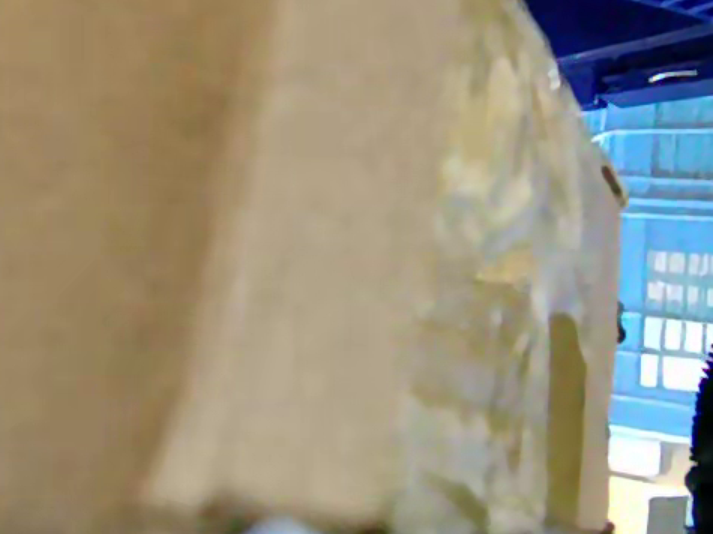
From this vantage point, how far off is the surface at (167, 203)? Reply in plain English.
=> I'd estimate 45 millimeters.
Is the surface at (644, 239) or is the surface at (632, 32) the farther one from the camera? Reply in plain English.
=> The surface at (644, 239) sits farther back.
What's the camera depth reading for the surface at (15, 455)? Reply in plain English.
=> Its depth is about 46 millimeters.
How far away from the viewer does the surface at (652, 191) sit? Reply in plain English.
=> Maybe 413 millimeters.
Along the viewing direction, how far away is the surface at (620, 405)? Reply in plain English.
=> It's about 397 millimeters away.
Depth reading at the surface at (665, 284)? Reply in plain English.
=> 401 millimeters.
